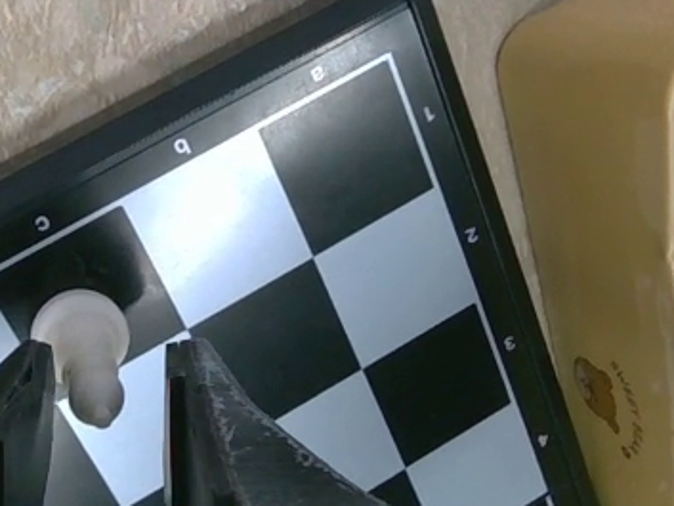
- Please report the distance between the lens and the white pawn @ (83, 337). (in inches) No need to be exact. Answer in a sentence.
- The depth of the white pawn @ (83, 337) is 6 inches.
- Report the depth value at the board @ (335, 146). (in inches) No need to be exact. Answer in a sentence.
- From where the picture was taken, the board @ (335, 146) is about 7 inches away.
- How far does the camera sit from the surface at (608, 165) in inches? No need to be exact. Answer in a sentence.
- The camera is separated from the surface at (608, 165) by 7 inches.
